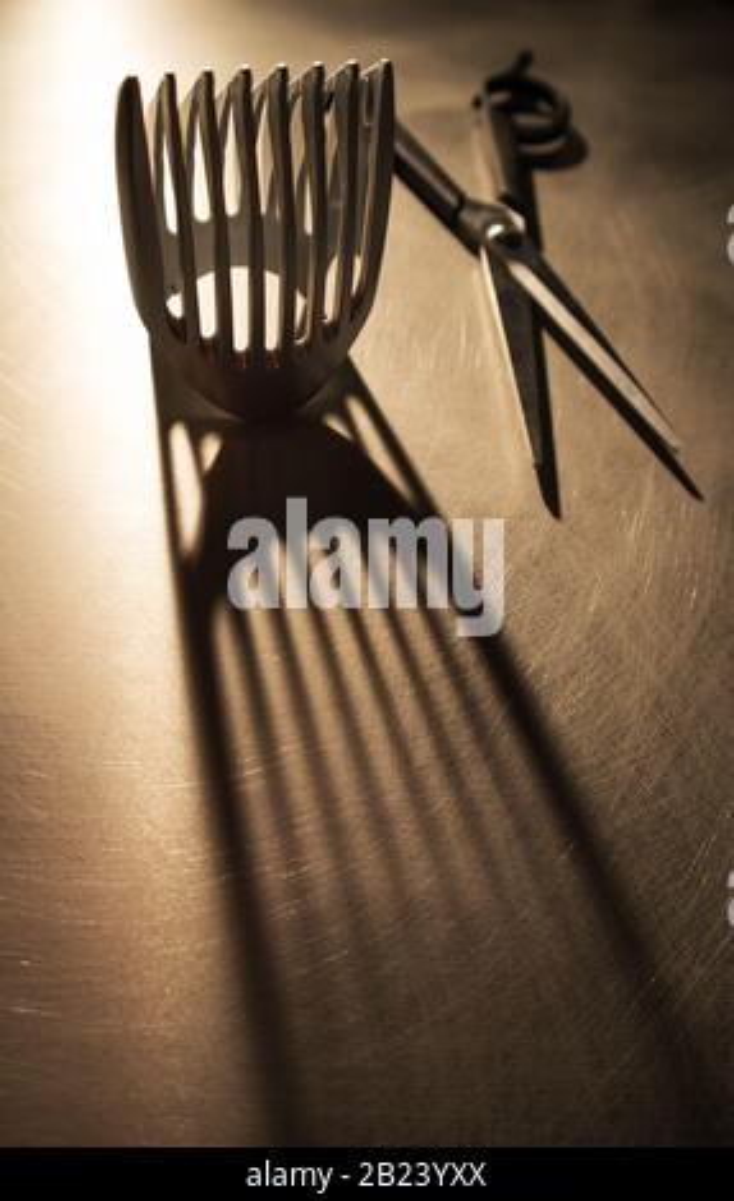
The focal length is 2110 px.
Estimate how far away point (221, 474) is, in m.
0.588
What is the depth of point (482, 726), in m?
0.534
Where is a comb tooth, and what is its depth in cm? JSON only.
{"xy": [285, 200], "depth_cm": 55.9}
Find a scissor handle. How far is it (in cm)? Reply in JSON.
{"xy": [530, 108], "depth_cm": 74.9}
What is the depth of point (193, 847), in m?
0.506
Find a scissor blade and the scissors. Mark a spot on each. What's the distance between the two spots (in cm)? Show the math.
Scissor blade: pixel (517, 346), depth ≈ 62.3 cm
Scissors: pixel (517, 249), depth ≈ 65.2 cm
Offset across the image ≈ 3.4 cm
Depth offset = 65.2 - 62.3 = 2.9 cm
Total distance = √(offset across the image² + depth offset²) = √(3.4² + 2.9²) = 4.5 cm
